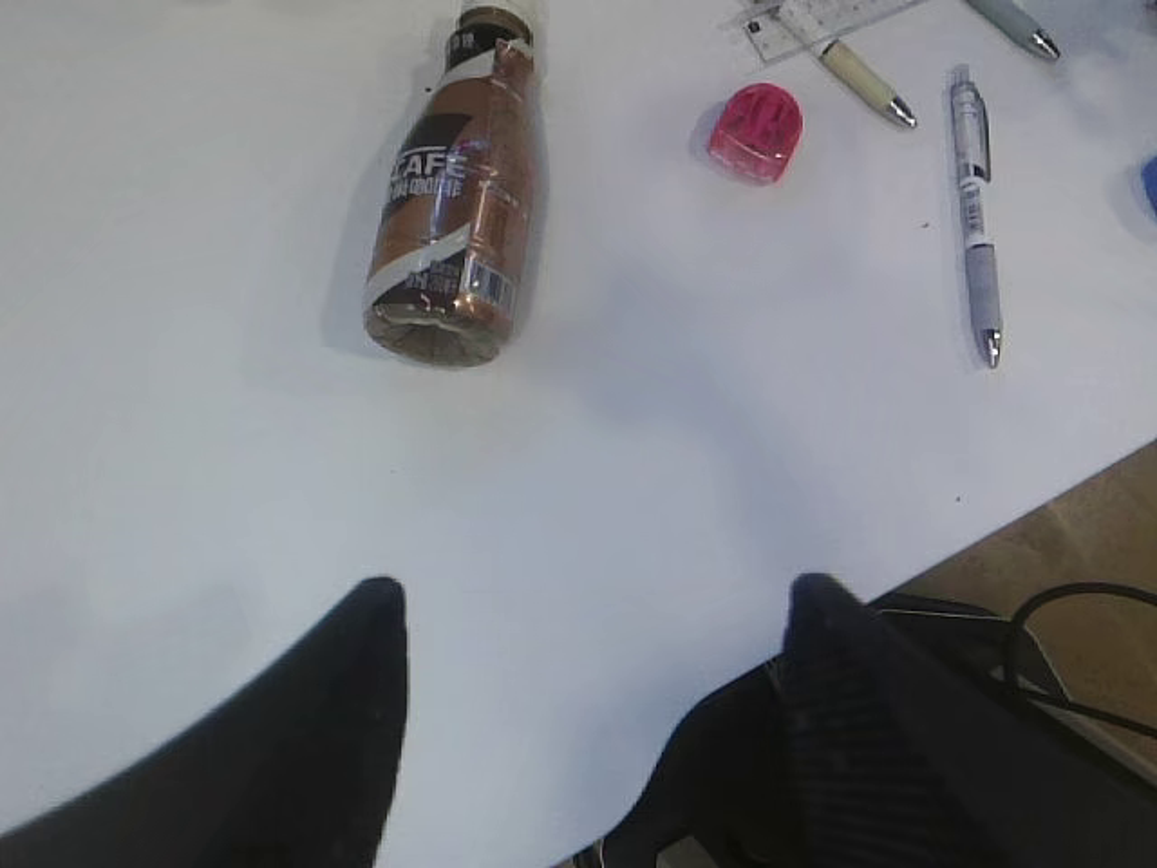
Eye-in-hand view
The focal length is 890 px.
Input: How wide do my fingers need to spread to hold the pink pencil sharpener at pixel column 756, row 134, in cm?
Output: Approx. 3.5 centimeters
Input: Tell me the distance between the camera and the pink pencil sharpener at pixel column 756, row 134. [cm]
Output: Approx. 39.6 centimeters
